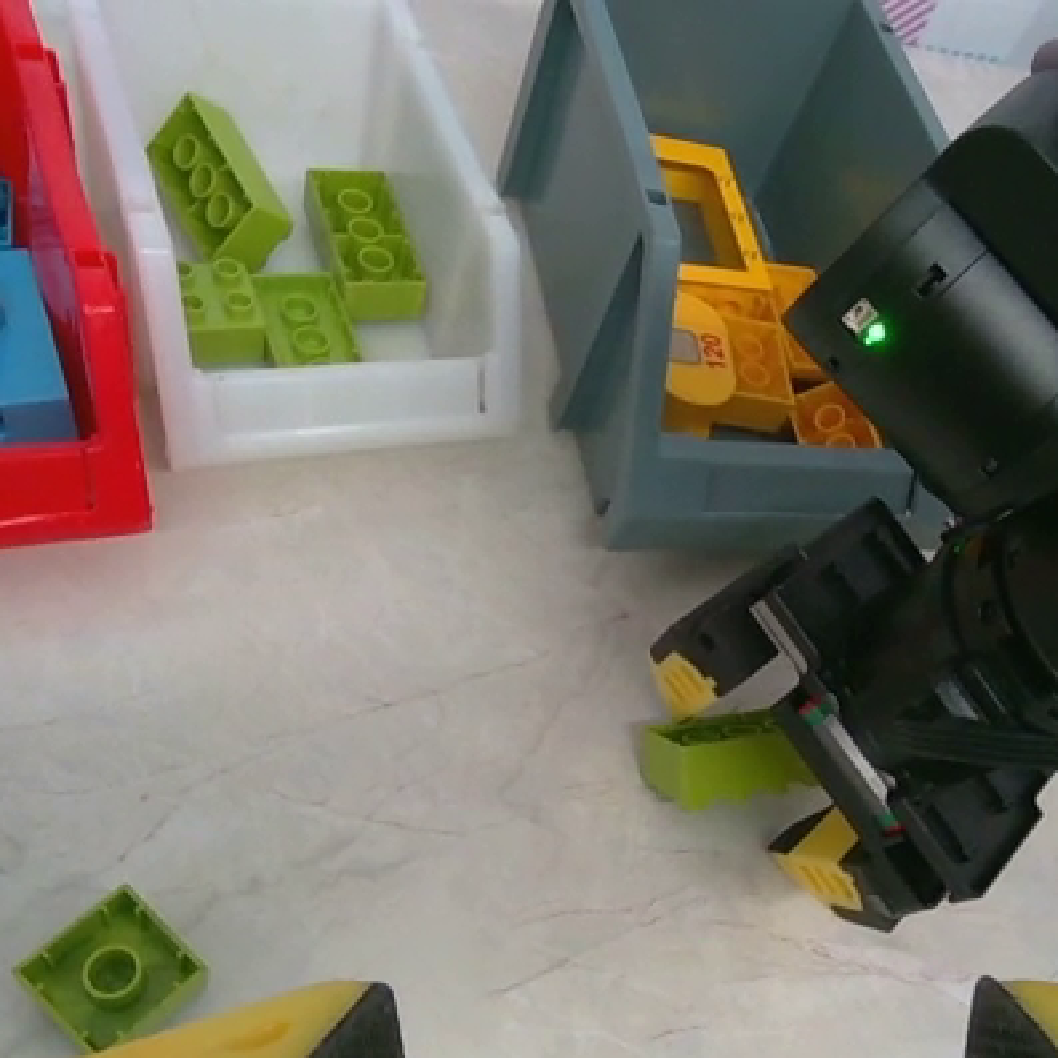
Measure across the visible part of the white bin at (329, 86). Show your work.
True span ≈ 12.1 cm
Edges: (123, 234), (497, 197)
Span in the image = √((497 - 123)² + (234 - 197)²) = 376 px
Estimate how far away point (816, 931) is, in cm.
35.8
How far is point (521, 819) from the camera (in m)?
0.340
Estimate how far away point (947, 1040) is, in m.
0.355
